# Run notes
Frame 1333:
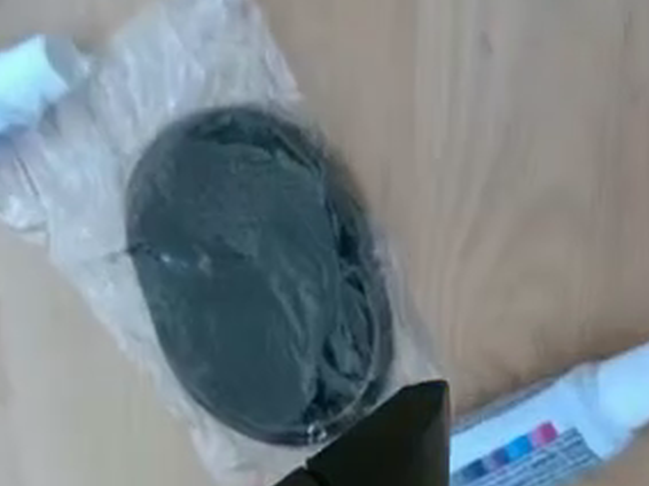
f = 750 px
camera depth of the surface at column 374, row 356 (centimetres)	20.2
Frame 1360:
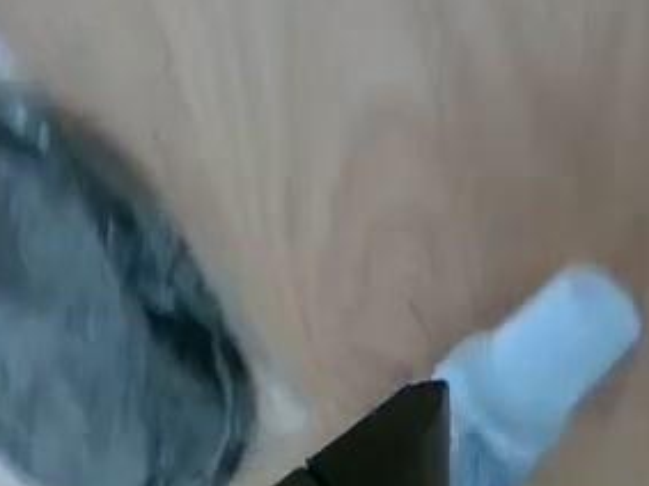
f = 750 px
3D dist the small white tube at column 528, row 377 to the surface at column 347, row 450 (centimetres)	5.2
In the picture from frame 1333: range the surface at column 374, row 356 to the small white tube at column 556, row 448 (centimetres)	5.4
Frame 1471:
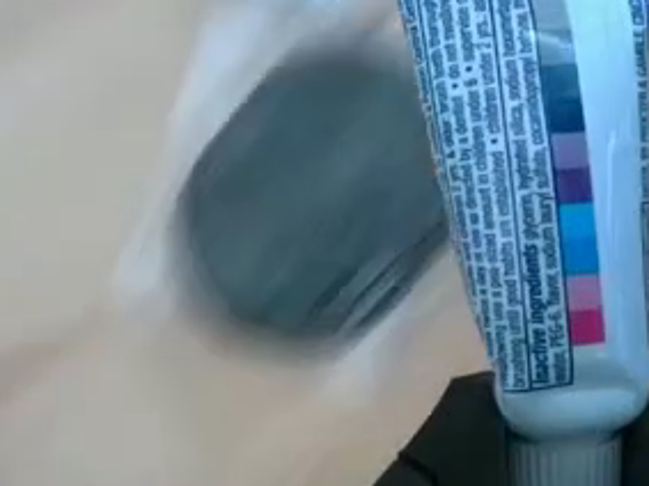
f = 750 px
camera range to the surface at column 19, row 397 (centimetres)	24.2
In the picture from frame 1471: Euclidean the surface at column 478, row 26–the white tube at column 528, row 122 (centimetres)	1.1
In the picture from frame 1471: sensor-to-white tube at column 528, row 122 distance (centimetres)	7.3
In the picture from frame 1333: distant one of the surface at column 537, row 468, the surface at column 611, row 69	surface at column 537, row 468
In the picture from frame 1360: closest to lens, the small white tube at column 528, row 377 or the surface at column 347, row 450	surface at column 347, row 450
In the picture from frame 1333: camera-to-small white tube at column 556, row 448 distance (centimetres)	17.8
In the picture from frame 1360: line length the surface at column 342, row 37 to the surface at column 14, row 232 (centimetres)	7.8
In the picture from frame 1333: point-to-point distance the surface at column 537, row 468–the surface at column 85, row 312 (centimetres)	14.7
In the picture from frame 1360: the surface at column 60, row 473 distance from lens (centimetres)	18.7
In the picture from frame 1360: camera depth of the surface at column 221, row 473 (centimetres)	16.7
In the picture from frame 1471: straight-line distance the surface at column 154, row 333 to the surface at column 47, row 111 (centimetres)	7.9
